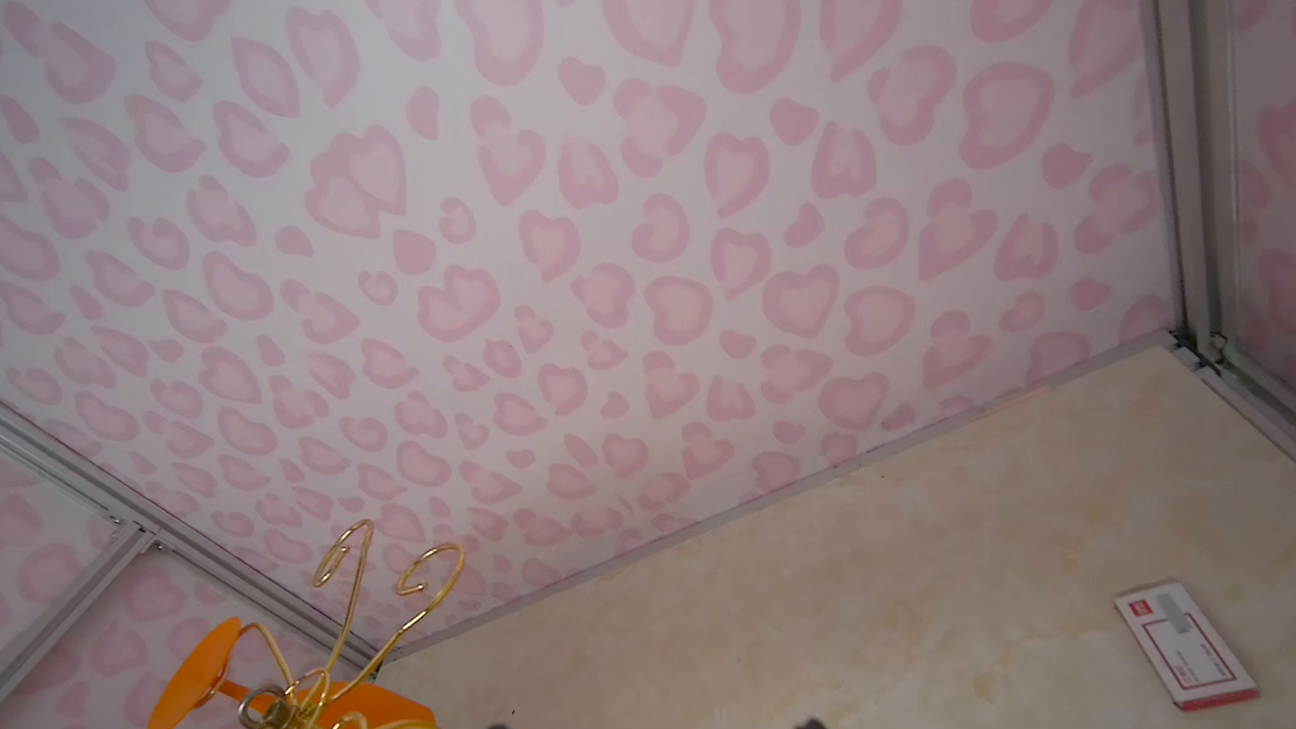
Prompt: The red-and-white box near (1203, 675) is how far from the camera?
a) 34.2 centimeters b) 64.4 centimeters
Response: a)

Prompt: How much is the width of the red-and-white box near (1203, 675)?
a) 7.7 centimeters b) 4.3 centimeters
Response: b)

